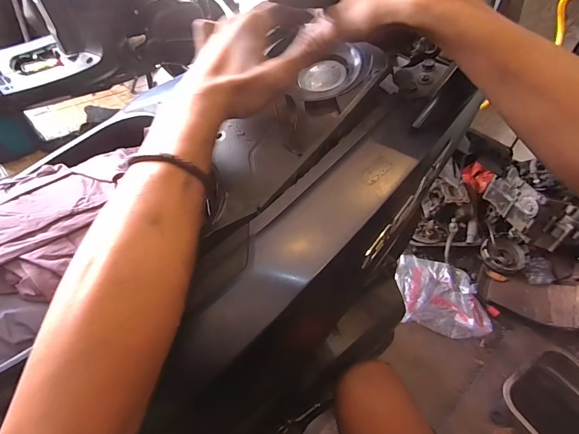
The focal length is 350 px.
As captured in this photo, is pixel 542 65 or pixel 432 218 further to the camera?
pixel 432 218

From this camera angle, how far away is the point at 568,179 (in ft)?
1.011

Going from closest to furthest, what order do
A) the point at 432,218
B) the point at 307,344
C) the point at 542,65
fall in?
the point at 542,65, the point at 307,344, the point at 432,218

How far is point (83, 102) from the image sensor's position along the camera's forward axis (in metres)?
1.753

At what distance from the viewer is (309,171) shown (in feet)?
1.042

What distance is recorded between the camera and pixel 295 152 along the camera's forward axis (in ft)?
1.072

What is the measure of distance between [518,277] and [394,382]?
0.892 metres

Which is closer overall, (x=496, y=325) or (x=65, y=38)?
(x=496, y=325)

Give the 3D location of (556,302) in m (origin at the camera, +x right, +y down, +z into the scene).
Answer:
(0.772, 0.246, 1.003)

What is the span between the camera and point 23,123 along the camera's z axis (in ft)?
4.514

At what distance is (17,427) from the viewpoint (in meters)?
0.189

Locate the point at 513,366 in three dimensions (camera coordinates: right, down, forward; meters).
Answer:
(0.591, 0.395, 0.918)

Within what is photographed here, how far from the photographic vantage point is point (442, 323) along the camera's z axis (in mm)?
1002

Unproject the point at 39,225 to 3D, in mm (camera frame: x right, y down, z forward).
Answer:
(-208, 7, 289)

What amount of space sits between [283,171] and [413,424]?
1.044 ft

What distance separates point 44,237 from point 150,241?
0.121 metres

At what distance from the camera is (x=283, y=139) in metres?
0.339

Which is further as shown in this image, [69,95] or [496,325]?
[69,95]

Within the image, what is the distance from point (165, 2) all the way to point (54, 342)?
1.677 m

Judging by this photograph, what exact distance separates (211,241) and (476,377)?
93.7cm

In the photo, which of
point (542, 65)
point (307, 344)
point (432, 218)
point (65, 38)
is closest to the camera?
point (542, 65)

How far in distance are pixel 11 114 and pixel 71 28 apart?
41.3cm

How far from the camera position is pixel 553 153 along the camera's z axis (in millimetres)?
297
